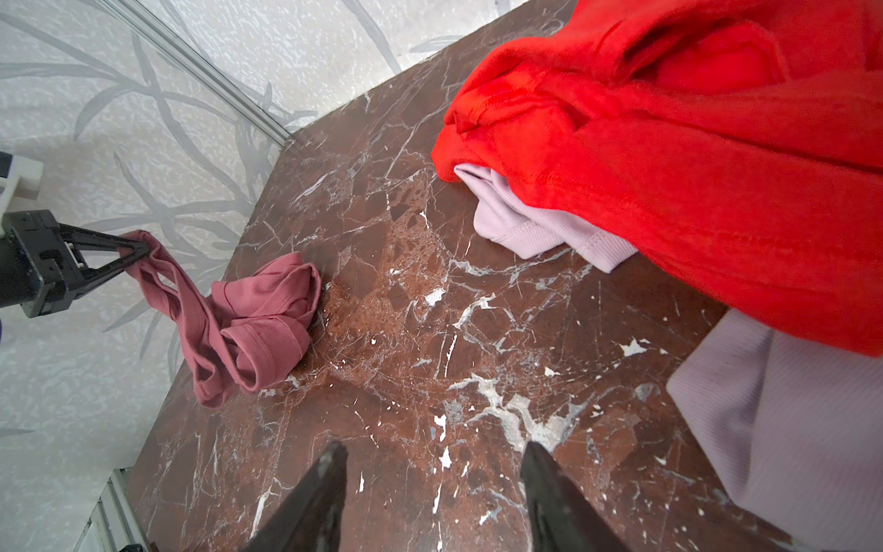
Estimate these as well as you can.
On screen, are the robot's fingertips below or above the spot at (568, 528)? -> above
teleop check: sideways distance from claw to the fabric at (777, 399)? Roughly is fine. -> right 0.15 m
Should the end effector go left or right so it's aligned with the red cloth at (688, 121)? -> right
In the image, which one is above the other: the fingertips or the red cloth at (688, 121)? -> the red cloth at (688, 121)
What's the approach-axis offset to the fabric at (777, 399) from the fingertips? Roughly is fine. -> 0.03 m
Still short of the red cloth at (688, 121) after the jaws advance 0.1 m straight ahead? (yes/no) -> no
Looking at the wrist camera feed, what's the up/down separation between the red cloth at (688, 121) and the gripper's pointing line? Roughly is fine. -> up 0.08 m
